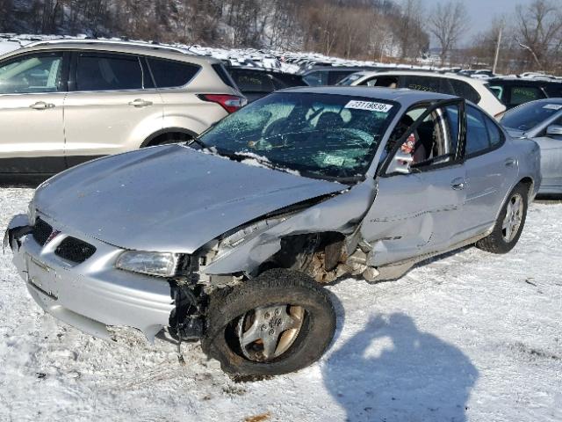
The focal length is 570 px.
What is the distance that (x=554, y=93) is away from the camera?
12047mm

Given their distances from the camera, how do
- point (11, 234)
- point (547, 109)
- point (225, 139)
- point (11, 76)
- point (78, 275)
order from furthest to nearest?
point (547, 109), point (11, 76), point (225, 139), point (11, 234), point (78, 275)

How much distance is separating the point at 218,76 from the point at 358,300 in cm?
370

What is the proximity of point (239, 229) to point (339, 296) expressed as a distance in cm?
152

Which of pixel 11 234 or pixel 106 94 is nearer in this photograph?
pixel 11 234

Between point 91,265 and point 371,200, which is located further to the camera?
point 371,200

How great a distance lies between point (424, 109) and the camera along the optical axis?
4254mm

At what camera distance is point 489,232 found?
5098 millimetres

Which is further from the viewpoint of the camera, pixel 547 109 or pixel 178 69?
pixel 547 109

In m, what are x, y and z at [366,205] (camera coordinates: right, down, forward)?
(0.53, -0.04, 3.54)

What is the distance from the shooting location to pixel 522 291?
4668 mm

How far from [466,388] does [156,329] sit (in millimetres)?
1752

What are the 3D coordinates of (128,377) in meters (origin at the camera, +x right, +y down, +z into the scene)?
(-0.83, 0.90, 3.11)

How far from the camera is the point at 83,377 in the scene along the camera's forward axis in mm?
3072

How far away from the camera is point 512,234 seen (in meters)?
5.54

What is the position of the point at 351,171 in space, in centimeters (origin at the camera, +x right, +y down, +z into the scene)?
(45, -25, 367)

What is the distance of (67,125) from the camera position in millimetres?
6066

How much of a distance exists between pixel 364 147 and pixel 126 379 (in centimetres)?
207

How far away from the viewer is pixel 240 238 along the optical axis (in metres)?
2.97

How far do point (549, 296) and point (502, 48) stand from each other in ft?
206

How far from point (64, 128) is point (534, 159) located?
480 centimetres

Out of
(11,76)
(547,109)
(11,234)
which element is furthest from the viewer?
(547,109)

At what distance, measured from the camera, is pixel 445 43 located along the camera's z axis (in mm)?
78250
